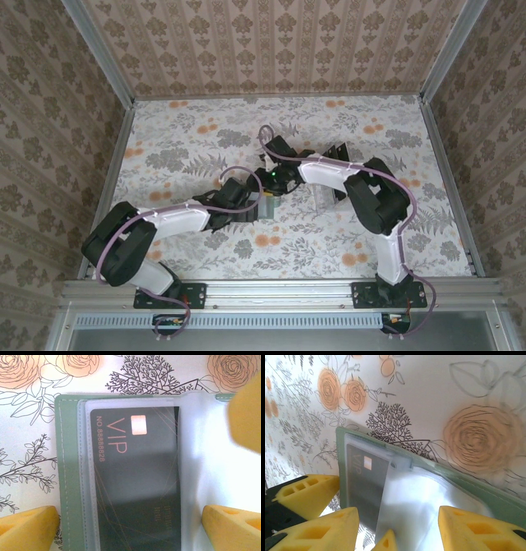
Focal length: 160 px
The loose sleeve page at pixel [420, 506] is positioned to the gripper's right.
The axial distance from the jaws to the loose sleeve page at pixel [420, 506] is 2 centimeters.
